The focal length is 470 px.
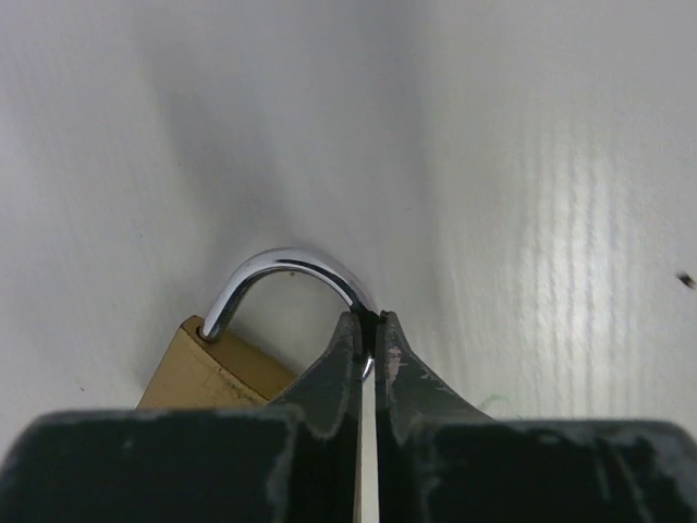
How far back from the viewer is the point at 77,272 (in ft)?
0.59

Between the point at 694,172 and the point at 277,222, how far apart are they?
4.92 inches

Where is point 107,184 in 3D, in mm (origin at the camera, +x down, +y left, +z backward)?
(-26, 82, -165)

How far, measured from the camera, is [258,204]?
0.512ft

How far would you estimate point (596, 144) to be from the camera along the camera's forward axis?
0.13 metres

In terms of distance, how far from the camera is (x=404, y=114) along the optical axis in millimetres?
138

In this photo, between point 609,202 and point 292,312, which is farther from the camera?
point 292,312

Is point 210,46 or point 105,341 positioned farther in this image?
point 105,341

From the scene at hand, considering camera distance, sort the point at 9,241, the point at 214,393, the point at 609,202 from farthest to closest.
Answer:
the point at 9,241, the point at 214,393, the point at 609,202

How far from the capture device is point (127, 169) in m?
0.16

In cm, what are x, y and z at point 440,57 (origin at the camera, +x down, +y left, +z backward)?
(-5.8, -2.6, -13.1)

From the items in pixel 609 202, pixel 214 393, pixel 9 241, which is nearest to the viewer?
pixel 609 202

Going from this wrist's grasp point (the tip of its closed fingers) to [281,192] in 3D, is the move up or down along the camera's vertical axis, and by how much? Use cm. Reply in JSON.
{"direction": "up", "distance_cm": 4.1}

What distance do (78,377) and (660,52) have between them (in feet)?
0.75

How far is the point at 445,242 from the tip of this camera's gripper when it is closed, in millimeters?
34

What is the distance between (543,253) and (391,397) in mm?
83

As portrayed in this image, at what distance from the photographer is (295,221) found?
0.15 m

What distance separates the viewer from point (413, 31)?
131mm

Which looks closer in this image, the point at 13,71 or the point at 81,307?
the point at 13,71

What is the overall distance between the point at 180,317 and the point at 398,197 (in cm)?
9.2

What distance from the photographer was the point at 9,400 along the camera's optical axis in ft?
0.68

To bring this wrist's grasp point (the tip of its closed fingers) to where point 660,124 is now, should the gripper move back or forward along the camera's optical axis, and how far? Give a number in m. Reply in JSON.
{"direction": "back", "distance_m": 0.025}

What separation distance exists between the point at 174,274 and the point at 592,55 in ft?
0.49

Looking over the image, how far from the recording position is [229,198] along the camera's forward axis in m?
0.16

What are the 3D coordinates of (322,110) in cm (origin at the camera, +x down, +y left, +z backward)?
(-4.5, 0.8, -14.3)

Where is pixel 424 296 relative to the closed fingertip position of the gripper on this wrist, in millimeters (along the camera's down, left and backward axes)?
(-7, -17, -4)

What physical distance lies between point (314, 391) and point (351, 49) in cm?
9.9
